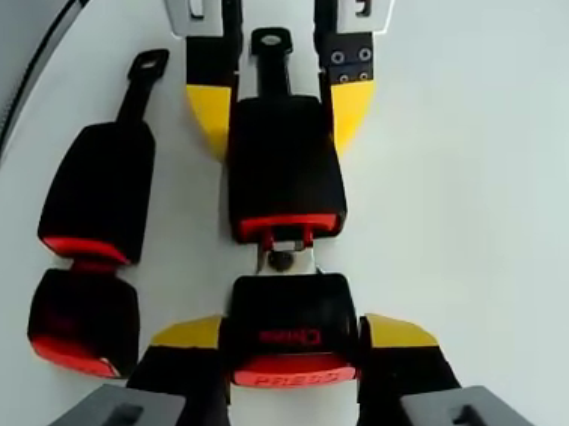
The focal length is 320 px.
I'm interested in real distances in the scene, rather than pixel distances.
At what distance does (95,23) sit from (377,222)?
0.985ft

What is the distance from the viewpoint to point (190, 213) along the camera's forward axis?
0.502ft

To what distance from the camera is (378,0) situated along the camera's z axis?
0.325 ft

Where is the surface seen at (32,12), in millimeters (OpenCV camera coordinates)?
(-238, -180, 182)

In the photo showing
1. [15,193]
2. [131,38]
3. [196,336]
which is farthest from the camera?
[131,38]

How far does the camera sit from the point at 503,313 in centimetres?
13.4

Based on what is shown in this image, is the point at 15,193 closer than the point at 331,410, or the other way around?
the point at 331,410

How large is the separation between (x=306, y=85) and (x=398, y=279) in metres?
0.12

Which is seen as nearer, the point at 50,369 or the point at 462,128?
the point at 50,369

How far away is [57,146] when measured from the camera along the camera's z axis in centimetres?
16.8

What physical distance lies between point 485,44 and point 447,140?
13.3 centimetres

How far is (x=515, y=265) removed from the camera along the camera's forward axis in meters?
0.14

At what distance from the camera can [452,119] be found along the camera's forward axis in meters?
0.18

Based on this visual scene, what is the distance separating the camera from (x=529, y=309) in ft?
0.44

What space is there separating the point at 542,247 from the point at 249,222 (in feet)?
0.57

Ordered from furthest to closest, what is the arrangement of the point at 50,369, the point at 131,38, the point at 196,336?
the point at 131,38 > the point at 50,369 > the point at 196,336

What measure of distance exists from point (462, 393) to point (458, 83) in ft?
0.68

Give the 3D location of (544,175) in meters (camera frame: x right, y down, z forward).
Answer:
(0.182, -0.021, 0.168)

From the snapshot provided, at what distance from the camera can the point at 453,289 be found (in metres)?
0.14

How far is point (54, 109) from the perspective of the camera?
0.18 m

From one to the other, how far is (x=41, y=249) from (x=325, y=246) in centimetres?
15.5

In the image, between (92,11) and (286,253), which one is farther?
(92,11)

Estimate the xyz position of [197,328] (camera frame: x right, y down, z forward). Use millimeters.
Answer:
(-28, 38, 97)
